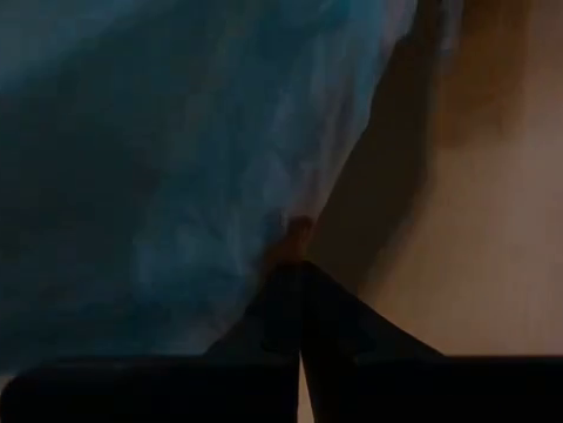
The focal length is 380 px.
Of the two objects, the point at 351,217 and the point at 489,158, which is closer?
the point at 489,158

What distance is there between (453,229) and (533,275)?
0.136 feet

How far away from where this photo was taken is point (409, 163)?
23.0 centimetres

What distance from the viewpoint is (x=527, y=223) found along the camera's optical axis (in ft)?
0.630

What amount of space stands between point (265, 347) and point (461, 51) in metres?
0.239

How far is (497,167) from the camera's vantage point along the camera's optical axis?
20.6cm

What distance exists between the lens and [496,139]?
0.210 metres

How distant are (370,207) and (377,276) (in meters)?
0.042

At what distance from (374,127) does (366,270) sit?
0.093 m

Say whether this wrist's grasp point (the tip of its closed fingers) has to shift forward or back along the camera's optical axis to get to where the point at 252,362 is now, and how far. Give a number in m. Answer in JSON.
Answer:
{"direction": "back", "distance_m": 0.074}

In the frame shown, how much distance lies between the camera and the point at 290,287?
0.287 ft

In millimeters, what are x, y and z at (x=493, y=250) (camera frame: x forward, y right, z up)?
(195, 107, -20)

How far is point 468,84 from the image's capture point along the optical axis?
0.745 feet

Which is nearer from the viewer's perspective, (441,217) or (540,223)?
(540,223)

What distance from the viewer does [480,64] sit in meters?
0.227

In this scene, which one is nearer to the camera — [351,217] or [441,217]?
[441,217]

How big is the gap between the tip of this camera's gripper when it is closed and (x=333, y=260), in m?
0.128

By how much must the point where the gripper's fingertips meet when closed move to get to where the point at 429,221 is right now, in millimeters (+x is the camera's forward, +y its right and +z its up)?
(104, 77, 14)

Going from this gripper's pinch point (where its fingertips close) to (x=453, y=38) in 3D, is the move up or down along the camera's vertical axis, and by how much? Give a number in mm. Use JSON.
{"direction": "up", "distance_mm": 128}

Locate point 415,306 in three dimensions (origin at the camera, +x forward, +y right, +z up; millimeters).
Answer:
(205, 72, -51)

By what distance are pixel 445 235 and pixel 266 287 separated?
0.499 feet

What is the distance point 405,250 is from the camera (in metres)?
0.216

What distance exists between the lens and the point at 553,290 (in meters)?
0.179

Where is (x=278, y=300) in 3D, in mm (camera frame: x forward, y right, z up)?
(80, -1, -19)
